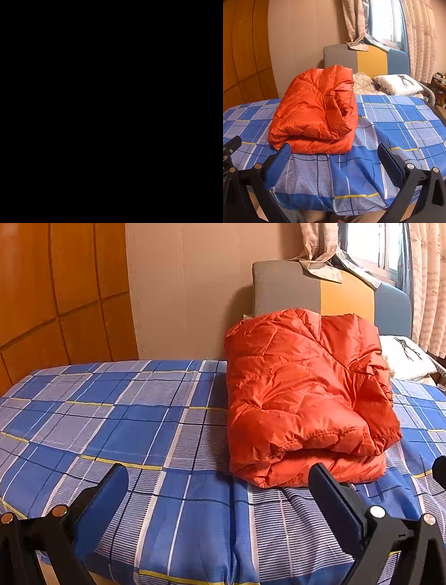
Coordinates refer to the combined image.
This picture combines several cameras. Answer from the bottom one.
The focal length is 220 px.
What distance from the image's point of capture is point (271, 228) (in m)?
0.986

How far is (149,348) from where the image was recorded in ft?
5.152

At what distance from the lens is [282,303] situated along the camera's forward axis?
1012mm

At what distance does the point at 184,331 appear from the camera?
4.801 feet

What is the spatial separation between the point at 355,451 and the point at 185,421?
0.281 m

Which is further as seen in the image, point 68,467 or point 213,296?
point 213,296

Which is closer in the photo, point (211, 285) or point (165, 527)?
point (165, 527)

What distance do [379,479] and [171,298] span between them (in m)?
1.472

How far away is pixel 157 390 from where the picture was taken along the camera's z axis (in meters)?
0.463

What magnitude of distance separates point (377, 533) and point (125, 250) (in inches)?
64.23

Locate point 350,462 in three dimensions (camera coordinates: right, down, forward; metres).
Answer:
(0.191, 0.087, 0.277)

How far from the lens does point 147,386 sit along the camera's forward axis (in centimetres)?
47.9

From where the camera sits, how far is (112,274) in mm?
1029

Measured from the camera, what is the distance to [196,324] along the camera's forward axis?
1.422m

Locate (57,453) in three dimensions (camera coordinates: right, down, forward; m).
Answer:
(-0.293, 0.089, 0.299)

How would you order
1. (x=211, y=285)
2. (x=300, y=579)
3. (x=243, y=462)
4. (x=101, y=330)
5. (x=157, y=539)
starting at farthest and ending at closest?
(x=211, y=285)
(x=101, y=330)
(x=243, y=462)
(x=157, y=539)
(x=300, y=579)

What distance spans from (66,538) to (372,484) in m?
0.388
